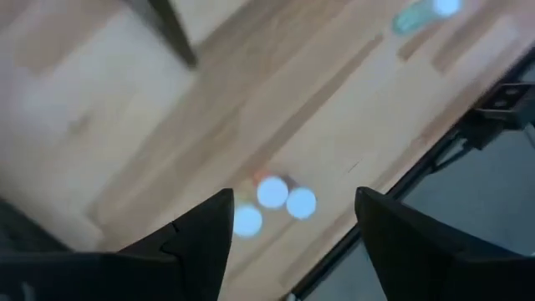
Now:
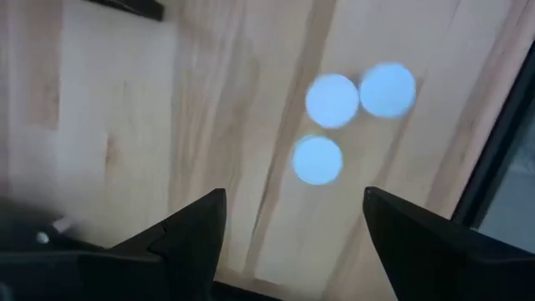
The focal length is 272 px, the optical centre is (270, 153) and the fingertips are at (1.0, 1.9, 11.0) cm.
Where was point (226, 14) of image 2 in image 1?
[234, 91]
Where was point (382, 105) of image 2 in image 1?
[294, 210]
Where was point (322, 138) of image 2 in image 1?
[257, 210]
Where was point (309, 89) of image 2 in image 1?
[264, 181]
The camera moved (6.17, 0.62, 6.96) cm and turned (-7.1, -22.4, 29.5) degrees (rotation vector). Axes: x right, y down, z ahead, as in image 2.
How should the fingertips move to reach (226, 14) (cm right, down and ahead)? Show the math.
Same point in image 1: (234, 91)
Lens distortion: small
Corrected for the turn = (234, 91) rotated by (7.1, 22.4, -29.5) degrees = (302, 55)
Shift in x = 302 − 226 = 76 px
Pixels from centre = 302 − 270 = 32 px
Depth = (focal length × move right − pixels from centre × move ahead) / shift = (272 × 6.17 − 32 × 6.96) / 76 = (1678.24 − 222.72) / 76 = 1455.52 / 76 = 19.2 cm
Right of the camera = (x − centre x) × depth / focal length = (226 − 270) × 19.2 / 272 = -3.1 cm
Down from the camera = (y − centre y) × depth / focal length = (14 − 153) × 19.2 / 272 = -9.8 cm
From the fingertips = (right, down, depth) − fingertips = (-3.1, -9.8, 19.2) − (1.0, 1.9, 11.0) = (-4.1, -11.7, 8.2) cm
Between the fingers? no
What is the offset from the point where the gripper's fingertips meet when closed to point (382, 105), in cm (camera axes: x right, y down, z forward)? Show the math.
Same point in image 1: (294, 210)
Lens distortion: small
Corrected for the turn = (294, 210) rotated by (7.1, 22.4, -29.5) degrees = (426, 131)
Shift in x = 426 − 382 = 44 px
Pixels from centre = 426 − 270 = 156 px
Depth = (focal length × move right − pixels from centre × move ahead) / shift = (272 × 6.17 − 156 × 6.96) / 44 = (1678.24 − 1085.76) / 44 = 592.48 / 44 = 13.5 cm
Right of the camera = (x − centre x) × depth / focal length = (382 − 270) × 13.5 / 272 = 5.6 cm
Down from the camera = (y − centre y) × depth / focal length = (105 − 153) × 13.5 / 272 = -2.4 cm
From the fingertips = (right, down, depth) − fingertips = (5.6, -2.4, 13.5) − (1.0, 1.9, 11.0) = (4.6, -4.3, 2.5) cm
Between the fingers? no
